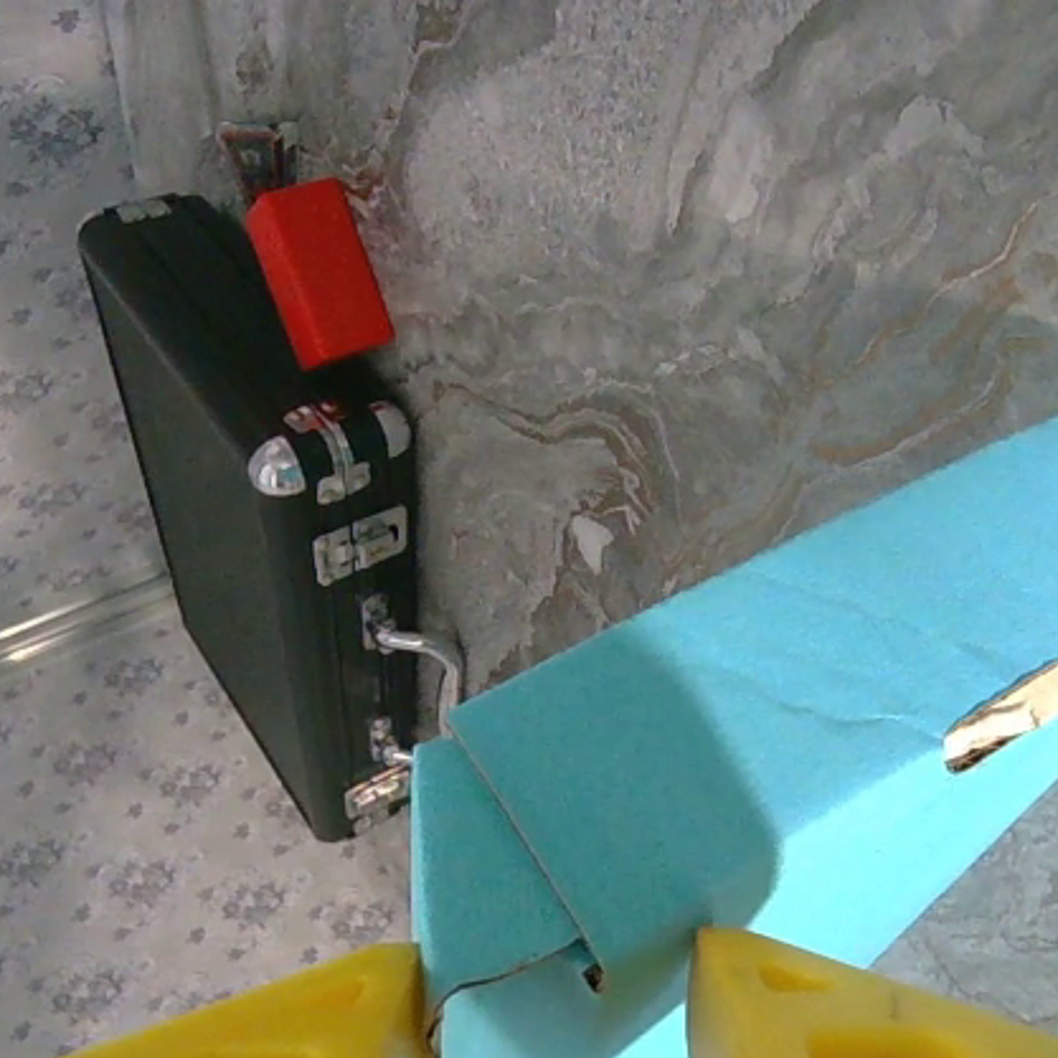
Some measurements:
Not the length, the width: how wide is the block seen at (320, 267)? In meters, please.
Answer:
Looks like 0.038 m.
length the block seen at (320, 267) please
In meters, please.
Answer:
I make the block seen at (320, 267) about 0.061 m.
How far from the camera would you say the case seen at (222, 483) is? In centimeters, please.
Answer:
Close to 40.0 cm.
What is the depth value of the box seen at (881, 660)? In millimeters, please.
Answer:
112 mm, roughly.
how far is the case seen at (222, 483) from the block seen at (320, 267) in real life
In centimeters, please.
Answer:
It's about 9.9 cm.
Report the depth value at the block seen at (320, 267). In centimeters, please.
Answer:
Somewhere near 35.5 cm.
